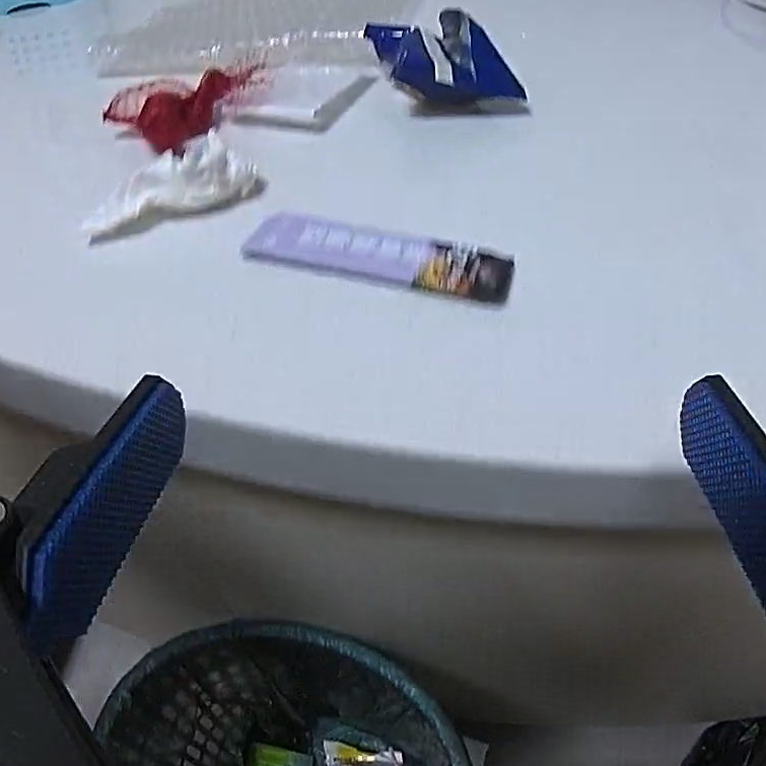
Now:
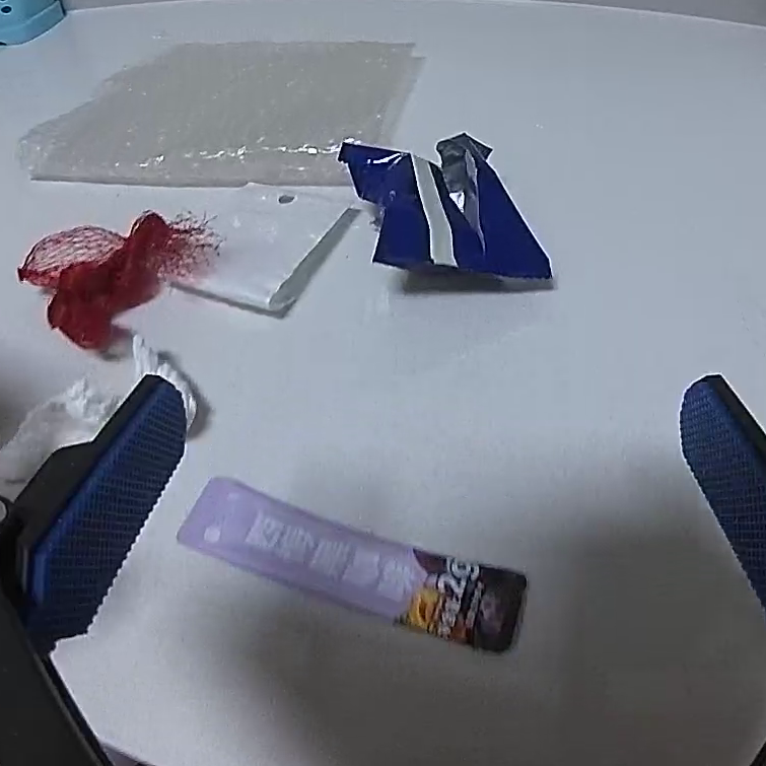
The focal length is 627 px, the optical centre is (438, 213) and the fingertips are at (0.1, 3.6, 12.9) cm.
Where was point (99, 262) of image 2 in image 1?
[176, 94]
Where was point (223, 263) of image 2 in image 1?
[274, 95]
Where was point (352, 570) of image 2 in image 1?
[382, 251]
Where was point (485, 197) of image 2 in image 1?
[477, 47]
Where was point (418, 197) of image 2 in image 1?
[425, 49]
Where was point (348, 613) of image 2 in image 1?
[379, 283]
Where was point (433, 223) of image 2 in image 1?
[437, 63]
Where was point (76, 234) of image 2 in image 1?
[153, 86]
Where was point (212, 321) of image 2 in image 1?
[265, 139]
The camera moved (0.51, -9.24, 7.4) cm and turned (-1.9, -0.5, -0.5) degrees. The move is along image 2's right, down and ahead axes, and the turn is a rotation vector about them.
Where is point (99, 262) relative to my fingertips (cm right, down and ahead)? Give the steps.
Match in image 1: (176, 94)
Lens distortion: too large to triangulate
Depth by eye ≈ 23.5 cm
Right of the camera ≈ -14.2 cm
Down from the camera ≈ 2.1 cm
From the fingertips = (right, down, depth) − fingertips = (-14.2, 2.1, 23.5) − (0.1, 3.6, 12.9) = (-14.3, -1.5, 10.6) cm
Between the fingers? no
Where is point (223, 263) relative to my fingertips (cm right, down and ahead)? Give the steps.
Match in image 1: (274, 95)
Lens distortion: small
Without the rotation = (274, 95) rotated by (1.9, 0.5, 0.5) degrees = (280, 72)
Shift in y = 72 − 263 = -191 px
Pixels from centre = 72 − 213 = -141 px
Depth = (focal length × move down − pixels from centre × move ahead) ÷ shift = (627 × (-9.24) − (-141) × 7.4) ÷ (-191) = (-5793.48 − (-1043.4)) ÷ (-191) = -4750.08 ÷ (-191) = 24.9 cm
Right of the camera ≈ -8.9 cm
Down from the camera ≈ 2.1 cm
From the fingertips = (right, down, depth) − fingertips = (-8.9, 2.1, 24.9) − (0.1, 3.6, 12.9) = (-9.0, -1.5, 12.0) cm
Between the fingers? no
